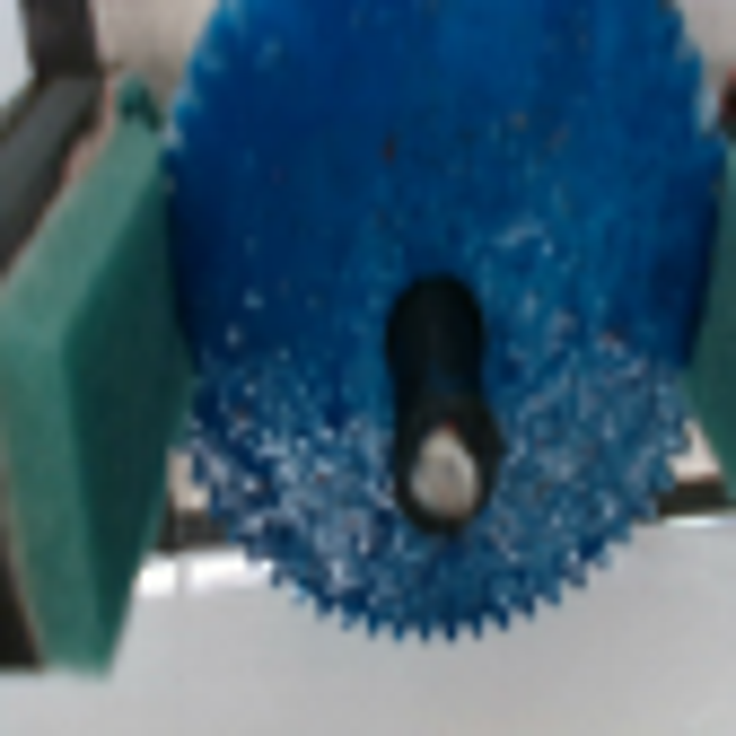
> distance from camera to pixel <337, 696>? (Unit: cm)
25
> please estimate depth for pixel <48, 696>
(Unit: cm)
25
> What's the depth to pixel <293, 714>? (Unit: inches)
10
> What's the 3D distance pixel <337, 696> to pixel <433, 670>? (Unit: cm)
4
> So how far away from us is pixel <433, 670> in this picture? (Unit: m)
0.26
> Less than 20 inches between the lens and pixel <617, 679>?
Yes
